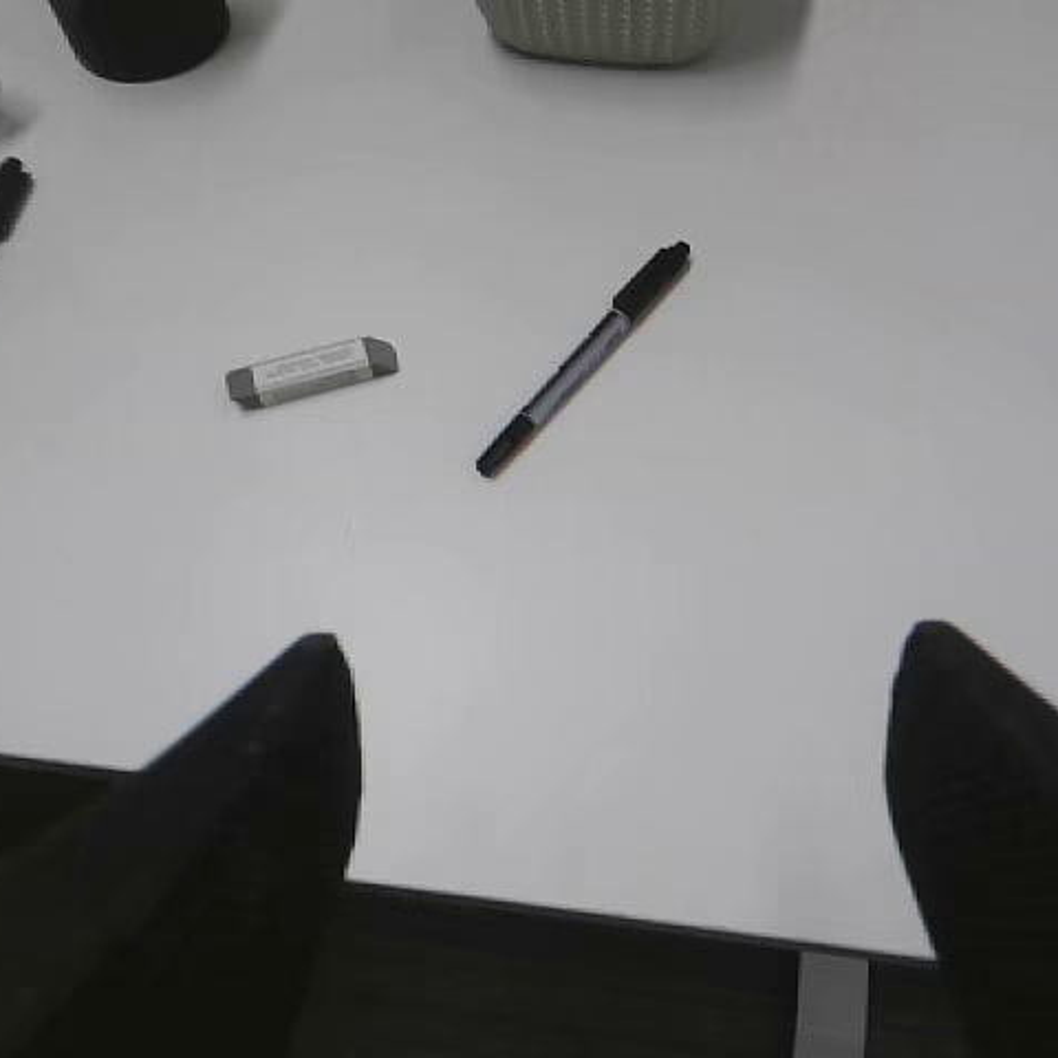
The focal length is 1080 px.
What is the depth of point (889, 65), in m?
0.53
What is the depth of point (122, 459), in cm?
41.6
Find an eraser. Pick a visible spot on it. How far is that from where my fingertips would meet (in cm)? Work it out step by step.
Where the fingertips would meet: pixel (631, 715), depth ≈ 12.1 cm
Eraser: pixel (267, 384), depth ≈ 42.0 cm
Ahead = object depth − fingertip depth = 42.0 − 12.1 = 29.9 cm
Right of the fingertips ≈ -14.4 cm
Down from the fingertips ≈ -6.6 cm
Distance = √(ahead² + right² + down²) = √(29.9² + (-14.4)² + (-6.6)²) = 33.8 cm
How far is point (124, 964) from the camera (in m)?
0.07
